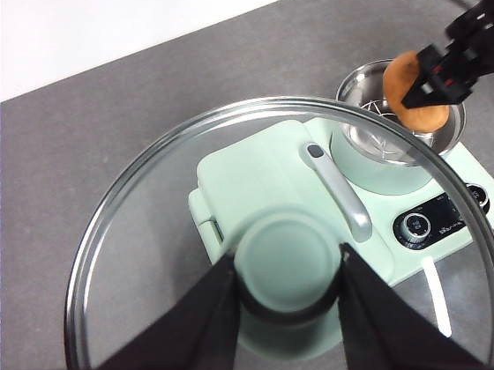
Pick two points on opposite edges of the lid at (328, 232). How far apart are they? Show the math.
Actual size: about 15.4 cm
Endpoints: (85, 234), (491, 231)
Size in the image = sqrt((491 - 85)^2 + (234 - 231)^2) = 406 px
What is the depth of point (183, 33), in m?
0.76
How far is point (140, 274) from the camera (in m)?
0.54
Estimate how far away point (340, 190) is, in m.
0.45
